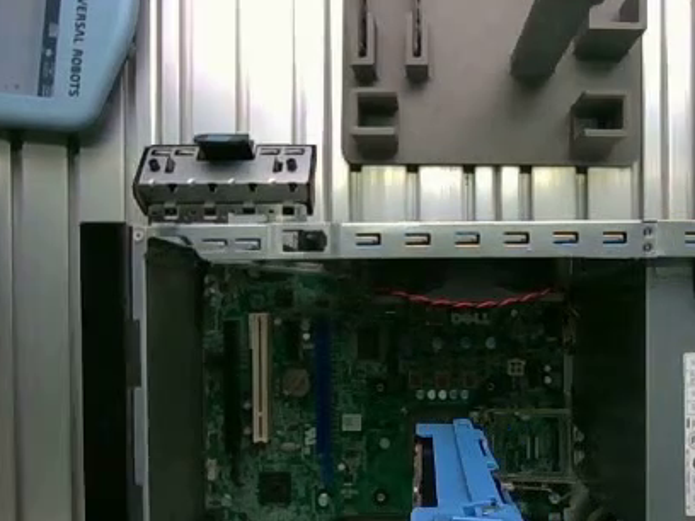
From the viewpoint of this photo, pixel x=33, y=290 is 49.9 centimetres away.
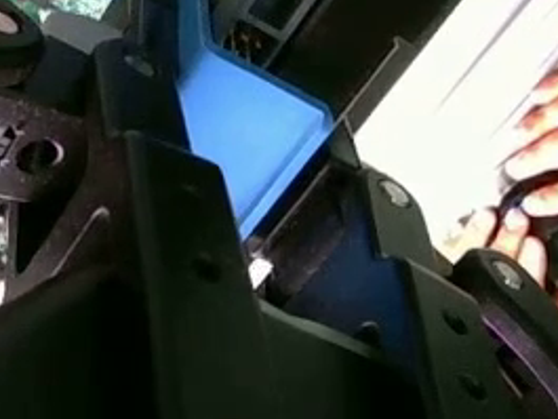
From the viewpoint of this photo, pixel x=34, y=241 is 10.9 centimetres away.
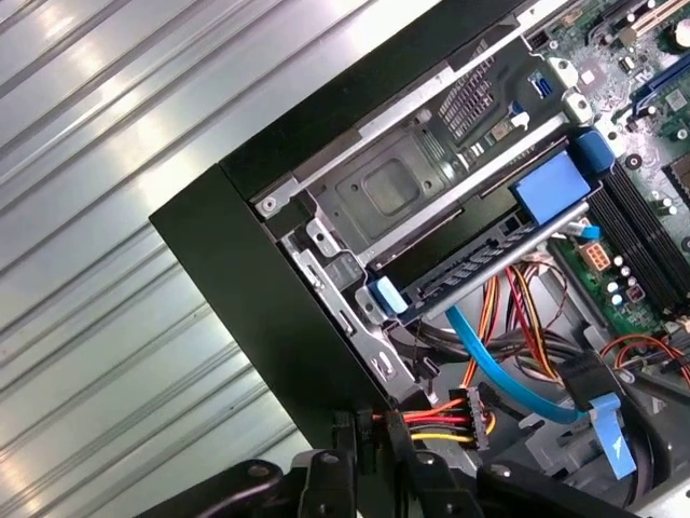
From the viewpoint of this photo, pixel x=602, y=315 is 32.8 centimetres away.
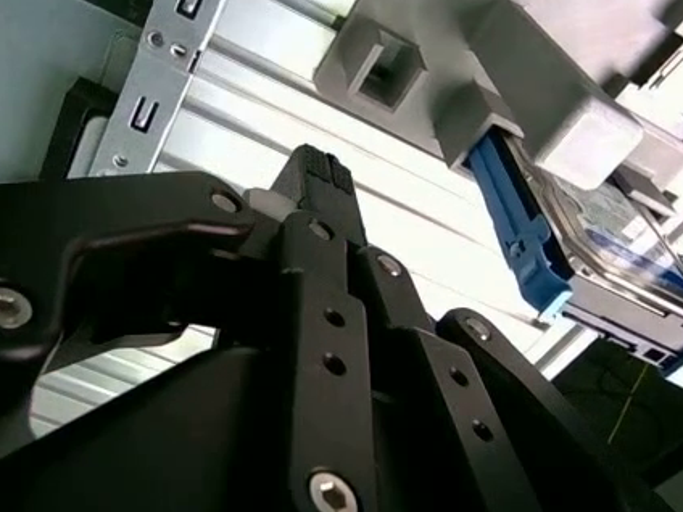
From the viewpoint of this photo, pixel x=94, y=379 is 48.3 centimetres away.
